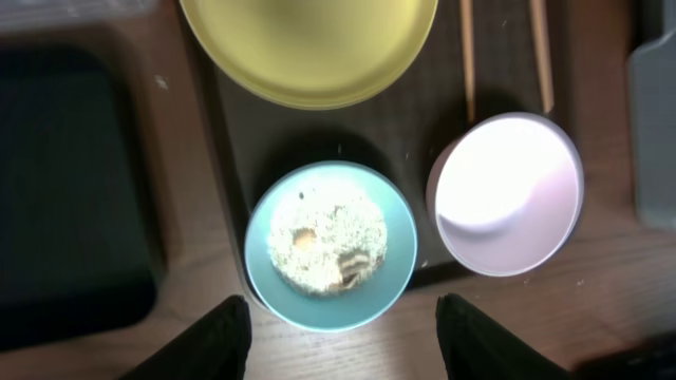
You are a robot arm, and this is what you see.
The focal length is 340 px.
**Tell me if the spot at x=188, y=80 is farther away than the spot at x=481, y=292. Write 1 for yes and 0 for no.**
0

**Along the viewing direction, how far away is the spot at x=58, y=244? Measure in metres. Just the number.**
0.248

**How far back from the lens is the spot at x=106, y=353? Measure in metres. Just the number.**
0.268

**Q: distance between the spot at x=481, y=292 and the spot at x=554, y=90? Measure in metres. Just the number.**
0.190

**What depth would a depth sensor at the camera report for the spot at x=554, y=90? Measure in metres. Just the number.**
0.296

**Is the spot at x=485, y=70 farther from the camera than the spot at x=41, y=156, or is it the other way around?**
spot at x=485, y=70

